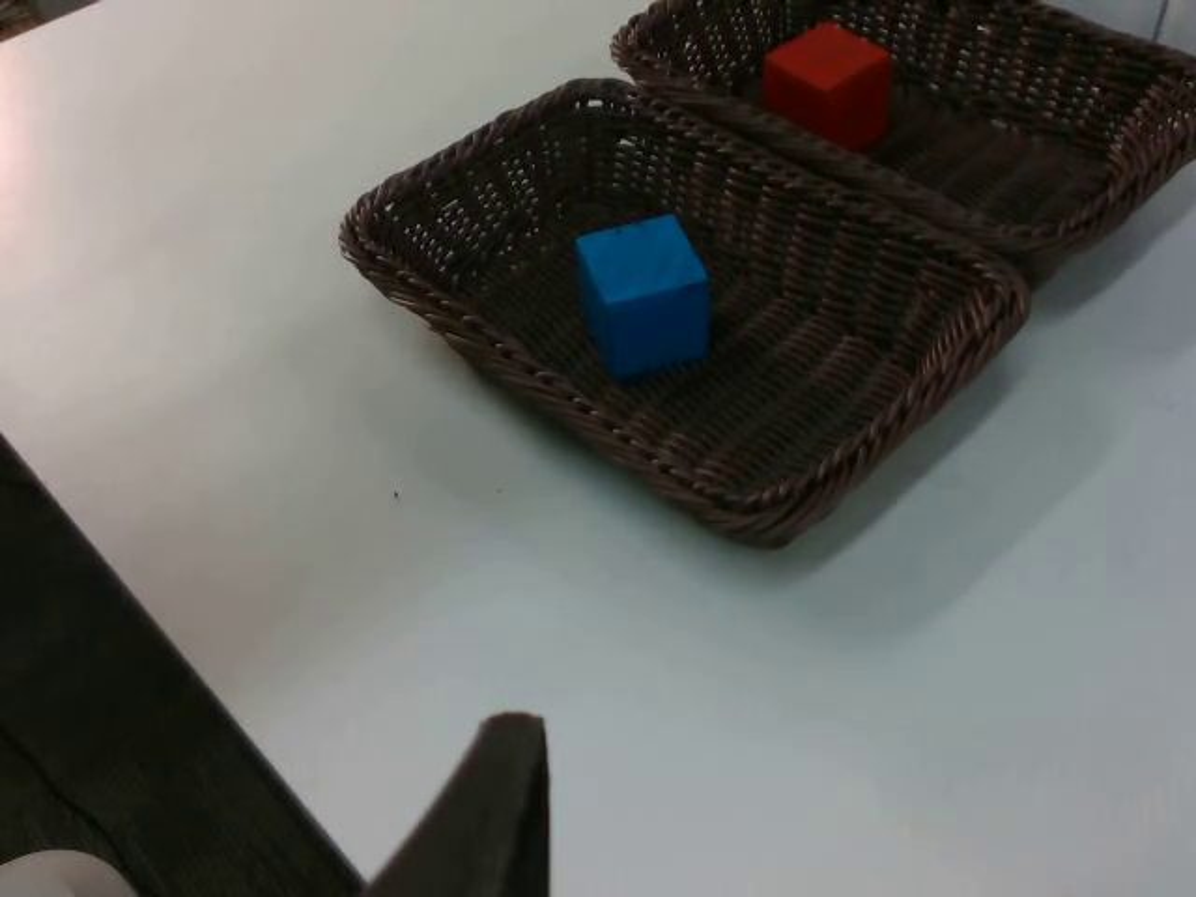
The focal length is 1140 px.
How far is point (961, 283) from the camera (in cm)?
50.5
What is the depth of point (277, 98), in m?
0.758
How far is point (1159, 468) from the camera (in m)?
0.500
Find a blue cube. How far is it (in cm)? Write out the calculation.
Location: (645, 292)
Edge pixels: (629, 225), (664, 368)
Span in pixels = sqrt((664 - 629)^2 + (368 - 225)^2) = 147 px
Actual span ≈ 6.9 cm
Depth = focal length * actual span / span in pixels = 1140 * 6.9 / 147 = 53.5 cm
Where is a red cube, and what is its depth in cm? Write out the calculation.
Location: (826, 79)
Edge pixels: (771, 51), (890, 111)
Span in pixels = sqrt((890 - 771)^2 + (111 - 51)^2) = 133 px
Actual span ≈ 7.4 cm
Depth = focal length * actual span / span in pixels = 1140 * 7.4 / 133 = 63.4 cm
